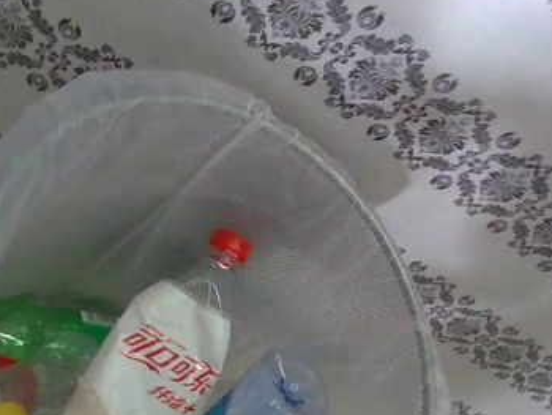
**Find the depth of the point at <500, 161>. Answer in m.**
0.387

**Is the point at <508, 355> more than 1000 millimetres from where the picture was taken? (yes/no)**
no

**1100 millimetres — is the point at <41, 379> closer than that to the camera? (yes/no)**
yes

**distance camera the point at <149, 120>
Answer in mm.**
339

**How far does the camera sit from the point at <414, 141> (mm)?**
390

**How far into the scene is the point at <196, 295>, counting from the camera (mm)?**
431

